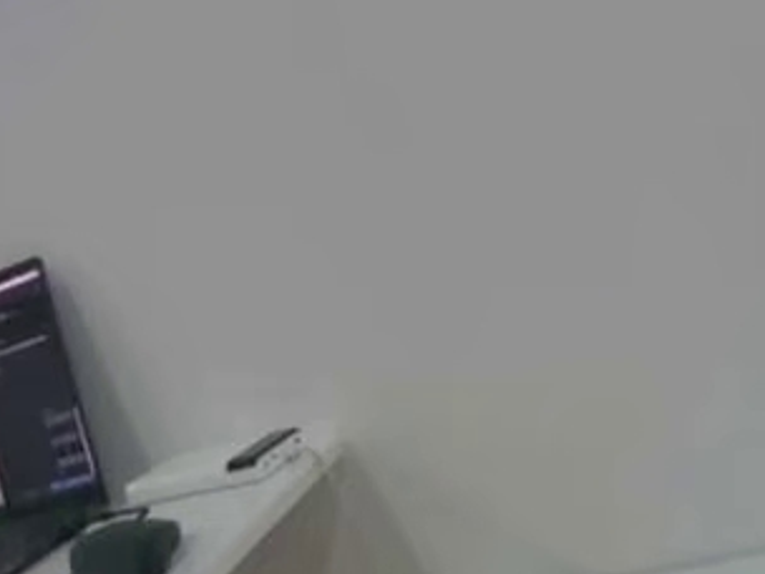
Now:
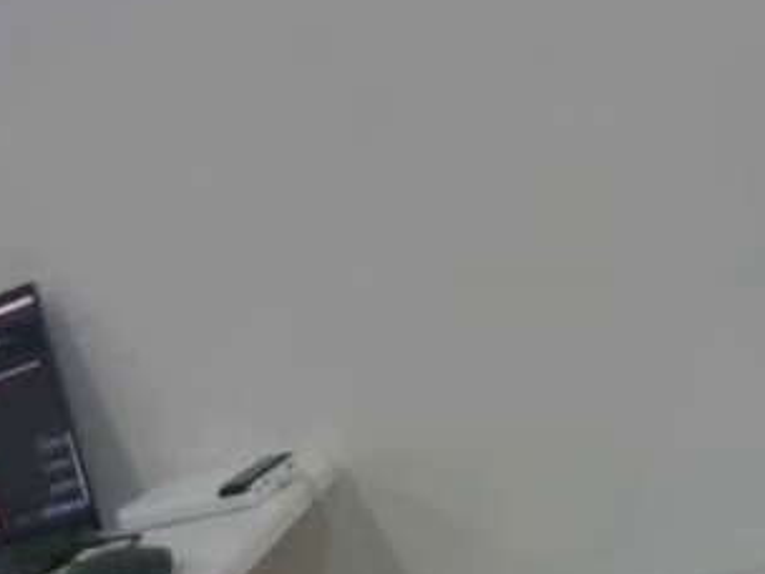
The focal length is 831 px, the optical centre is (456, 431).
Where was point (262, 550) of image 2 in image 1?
[269, 522]
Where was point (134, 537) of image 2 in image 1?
[142, 511]
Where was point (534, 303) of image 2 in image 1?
[542, 277]
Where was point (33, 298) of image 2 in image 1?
[39, 272]
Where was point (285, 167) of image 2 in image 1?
[292, 139]
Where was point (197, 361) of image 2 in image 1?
[203, 335]
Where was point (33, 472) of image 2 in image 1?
[41, 446]
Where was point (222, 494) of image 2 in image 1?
[230, 469]
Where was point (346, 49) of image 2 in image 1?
[353, 18]
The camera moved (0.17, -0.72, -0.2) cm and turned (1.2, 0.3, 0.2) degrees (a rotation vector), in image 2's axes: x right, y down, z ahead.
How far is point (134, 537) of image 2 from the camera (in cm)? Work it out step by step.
Same point in image 1: (142, 511)
Lens distortion: small
Corrected for the turn = (142, 511) rotated by (-1.2, -0.3, -0.2) degrees = (137, 530)
Shift in y = 530 - 537 = -7 px, too small to triangulate
Estimated depth ≈ 73.7 cm
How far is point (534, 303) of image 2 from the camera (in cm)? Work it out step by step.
Same point in image 1: (542, 277)
Lens distortion: small
Corrected for the turn = (542, 277) rotated by (-1.2, -0.3, -0.2) degrees = (537, 295)
Shift in y = 295 - 303 = -8 px, too small to triangulate
Estimated depth ≈ 72.2 cm
